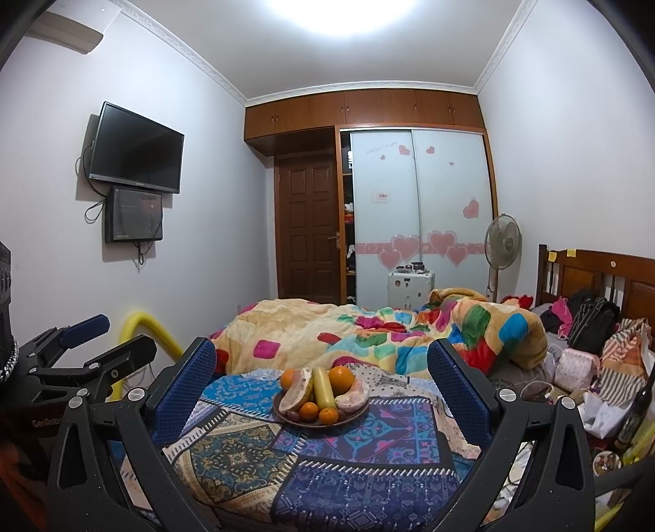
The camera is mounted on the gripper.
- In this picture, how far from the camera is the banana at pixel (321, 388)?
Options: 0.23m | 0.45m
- 0.45m
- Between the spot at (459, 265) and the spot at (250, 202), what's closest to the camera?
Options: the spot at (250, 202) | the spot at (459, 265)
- the spot at (459, 265)
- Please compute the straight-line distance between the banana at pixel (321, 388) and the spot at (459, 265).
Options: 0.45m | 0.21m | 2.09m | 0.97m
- 2.09m
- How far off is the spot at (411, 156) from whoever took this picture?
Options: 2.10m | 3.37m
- 2.10m
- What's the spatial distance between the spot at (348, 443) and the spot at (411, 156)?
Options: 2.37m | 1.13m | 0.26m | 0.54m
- 2.37m
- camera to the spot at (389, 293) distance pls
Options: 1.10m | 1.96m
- 1.96m
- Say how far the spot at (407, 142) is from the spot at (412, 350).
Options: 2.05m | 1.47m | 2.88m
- 2.05m
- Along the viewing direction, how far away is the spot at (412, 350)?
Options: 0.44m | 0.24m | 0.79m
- 0.79m
